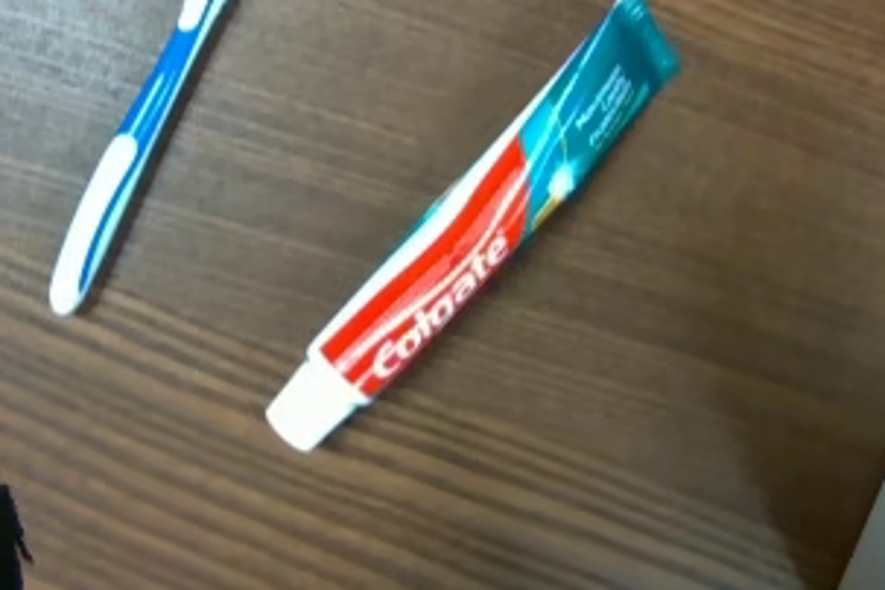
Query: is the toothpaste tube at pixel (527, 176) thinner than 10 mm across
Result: No
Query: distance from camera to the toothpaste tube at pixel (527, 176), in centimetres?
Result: 24 cm
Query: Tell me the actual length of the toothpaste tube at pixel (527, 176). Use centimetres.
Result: 14 cm
